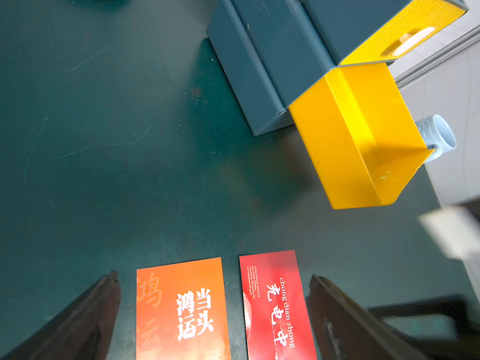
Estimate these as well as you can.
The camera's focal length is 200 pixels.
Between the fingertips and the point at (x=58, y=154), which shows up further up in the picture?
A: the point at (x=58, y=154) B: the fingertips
A
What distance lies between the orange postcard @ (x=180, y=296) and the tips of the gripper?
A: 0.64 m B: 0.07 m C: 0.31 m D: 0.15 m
D
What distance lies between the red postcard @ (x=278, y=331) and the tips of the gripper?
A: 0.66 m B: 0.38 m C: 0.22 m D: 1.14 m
C
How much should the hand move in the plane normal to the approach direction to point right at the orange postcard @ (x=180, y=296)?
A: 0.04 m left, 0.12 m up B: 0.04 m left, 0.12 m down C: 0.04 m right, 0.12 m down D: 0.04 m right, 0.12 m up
B
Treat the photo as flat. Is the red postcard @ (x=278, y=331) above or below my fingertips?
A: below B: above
A
